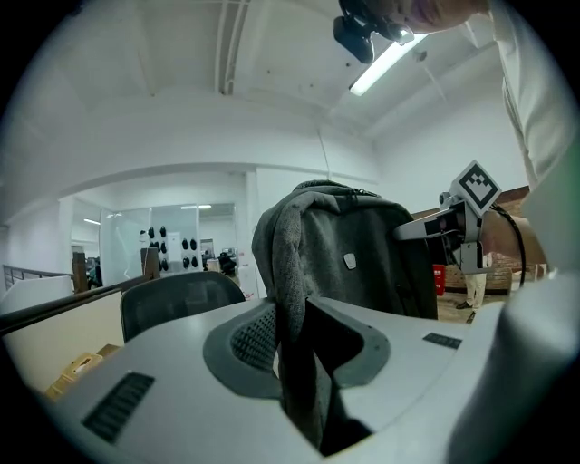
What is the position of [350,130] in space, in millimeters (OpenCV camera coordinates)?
(1132, -1941, 2211)

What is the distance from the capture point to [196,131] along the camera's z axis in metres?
1.235

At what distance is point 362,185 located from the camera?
7.207 feet

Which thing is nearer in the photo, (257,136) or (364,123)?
(257,136)

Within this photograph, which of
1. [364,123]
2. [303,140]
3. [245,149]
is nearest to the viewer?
[245,149]

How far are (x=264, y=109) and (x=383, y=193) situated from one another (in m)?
2.627

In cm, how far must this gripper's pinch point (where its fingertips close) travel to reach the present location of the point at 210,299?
33.3

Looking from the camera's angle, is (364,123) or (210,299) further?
(364,123)

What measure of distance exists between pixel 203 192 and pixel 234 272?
11.993 ft

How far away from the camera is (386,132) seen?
2.109 m

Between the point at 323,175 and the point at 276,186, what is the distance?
2.494ft

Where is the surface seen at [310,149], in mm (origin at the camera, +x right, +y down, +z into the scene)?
(264, -1180, 1809)

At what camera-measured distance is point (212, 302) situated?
0.313m

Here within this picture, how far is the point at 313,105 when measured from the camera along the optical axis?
1.768 metres

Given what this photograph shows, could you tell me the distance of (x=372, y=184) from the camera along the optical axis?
90.90 inches

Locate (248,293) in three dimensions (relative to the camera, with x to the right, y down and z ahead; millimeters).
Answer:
(-747, 1087, 2182)

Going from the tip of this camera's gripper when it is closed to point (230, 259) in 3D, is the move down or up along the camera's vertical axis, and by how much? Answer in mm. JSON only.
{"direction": "down", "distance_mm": 1170}

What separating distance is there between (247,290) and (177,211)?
2528mm

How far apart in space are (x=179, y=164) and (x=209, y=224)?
545.2 centimetres

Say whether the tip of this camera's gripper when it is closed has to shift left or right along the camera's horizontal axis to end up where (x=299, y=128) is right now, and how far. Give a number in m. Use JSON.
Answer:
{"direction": "right", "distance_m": 0.103}

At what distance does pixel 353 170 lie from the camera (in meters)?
2.088

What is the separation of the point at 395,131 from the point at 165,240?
543.9cm

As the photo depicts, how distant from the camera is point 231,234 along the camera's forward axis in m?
6.201

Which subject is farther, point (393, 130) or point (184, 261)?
point (184, 261)

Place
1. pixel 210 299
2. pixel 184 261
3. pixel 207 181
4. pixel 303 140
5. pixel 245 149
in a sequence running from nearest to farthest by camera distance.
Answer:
pixel 210 299 → pixel 245 149 → pixel 303 140 → pixel 184 261 → pixel 207 181

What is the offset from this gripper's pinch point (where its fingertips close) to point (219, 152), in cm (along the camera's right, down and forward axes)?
(-83.2, -93.9, 122.4)

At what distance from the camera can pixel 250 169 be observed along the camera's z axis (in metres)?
1.593
